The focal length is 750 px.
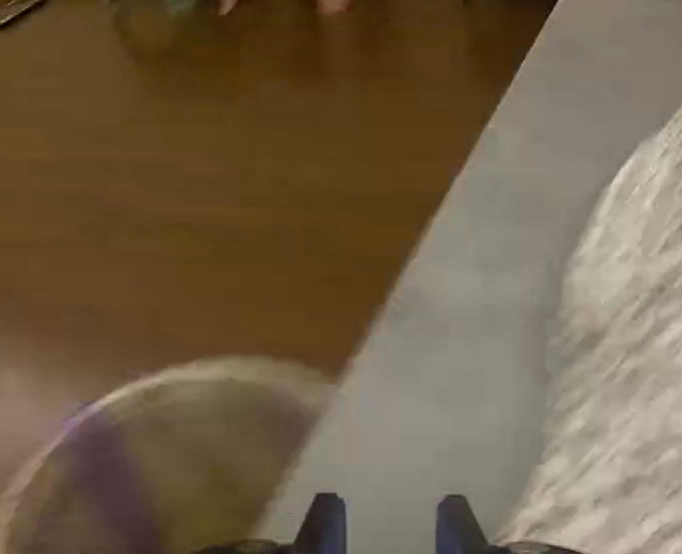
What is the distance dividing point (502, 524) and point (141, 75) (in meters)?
1.658

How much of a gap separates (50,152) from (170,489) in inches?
46.56

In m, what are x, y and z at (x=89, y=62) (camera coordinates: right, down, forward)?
(-0.650, -0.561, 1.829)

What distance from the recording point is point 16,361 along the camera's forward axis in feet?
3.482

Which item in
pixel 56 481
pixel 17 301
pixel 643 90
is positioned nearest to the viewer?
pixel 643 90

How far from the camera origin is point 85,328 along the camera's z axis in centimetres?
108.1

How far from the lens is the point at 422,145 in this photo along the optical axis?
1239mm

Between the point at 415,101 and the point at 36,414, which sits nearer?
the point at 36,414

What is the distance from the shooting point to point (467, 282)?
28.3cm

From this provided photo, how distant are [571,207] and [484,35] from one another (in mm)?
1289

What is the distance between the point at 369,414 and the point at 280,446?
0.284 m

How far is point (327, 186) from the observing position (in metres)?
1.201

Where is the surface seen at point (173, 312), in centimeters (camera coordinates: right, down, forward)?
(-24.0, 4.8, 106.3)

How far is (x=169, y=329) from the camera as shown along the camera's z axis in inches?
41.00

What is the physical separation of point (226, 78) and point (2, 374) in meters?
0.805

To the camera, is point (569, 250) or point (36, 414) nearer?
point (569, 250)

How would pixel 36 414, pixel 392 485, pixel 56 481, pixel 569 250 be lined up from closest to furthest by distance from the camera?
pixel 392 485, pixel 569 250, pixel 56 481, pixel 36 414

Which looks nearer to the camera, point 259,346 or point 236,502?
point 236,502

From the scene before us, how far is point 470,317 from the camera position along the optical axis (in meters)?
0.270

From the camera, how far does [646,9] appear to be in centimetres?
44.7

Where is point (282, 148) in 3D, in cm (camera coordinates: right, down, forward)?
(-10.3, -22.6, 131.1)

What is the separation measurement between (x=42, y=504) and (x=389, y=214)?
0.752 metres

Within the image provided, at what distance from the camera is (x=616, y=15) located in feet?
1.455
